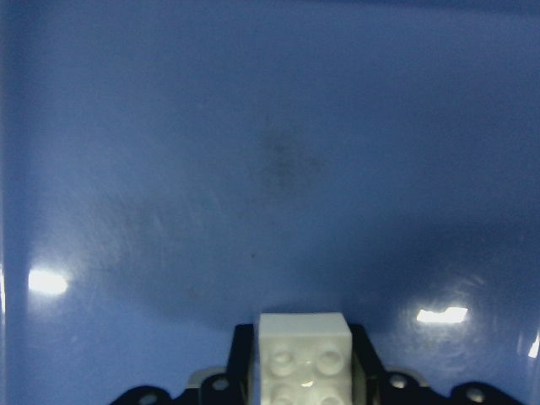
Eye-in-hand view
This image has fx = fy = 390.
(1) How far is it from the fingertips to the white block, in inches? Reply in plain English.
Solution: Right now, the white block is 0.8 inches from the gripper tips.
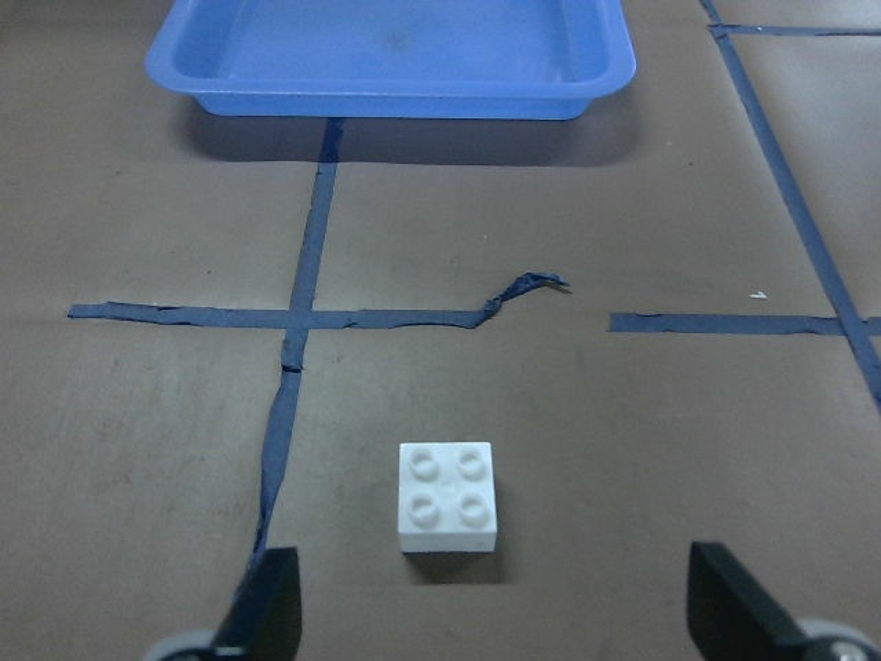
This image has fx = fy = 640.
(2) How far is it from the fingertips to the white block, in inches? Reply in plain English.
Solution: Right now, the white block is 2.2 inches from the gripper tips.
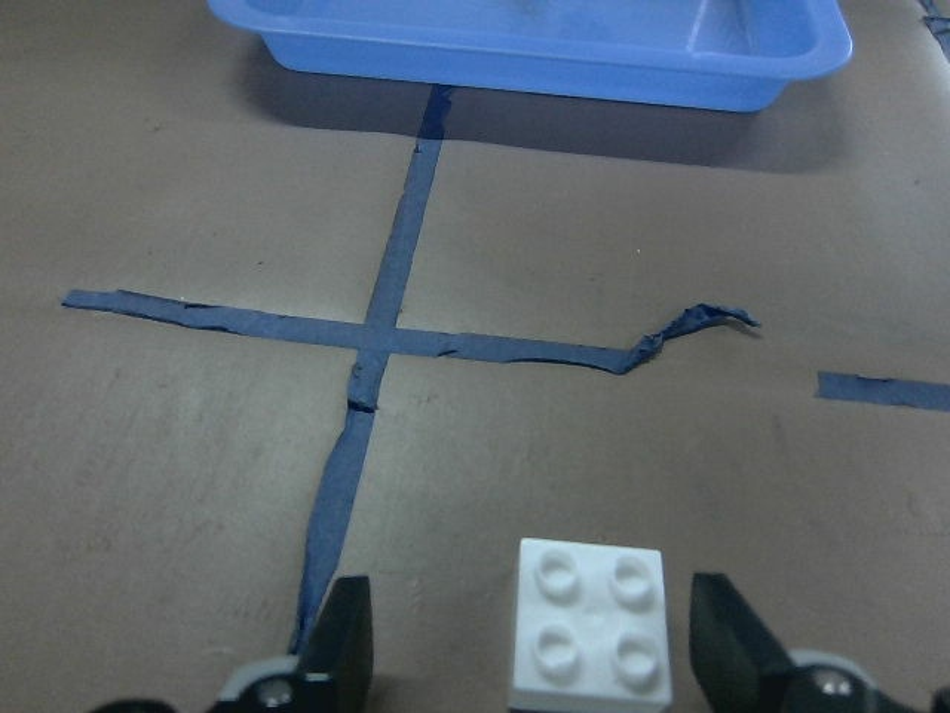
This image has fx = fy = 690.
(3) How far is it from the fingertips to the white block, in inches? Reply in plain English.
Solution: Right now, the white block is 0.9 inches from the gripper tips.
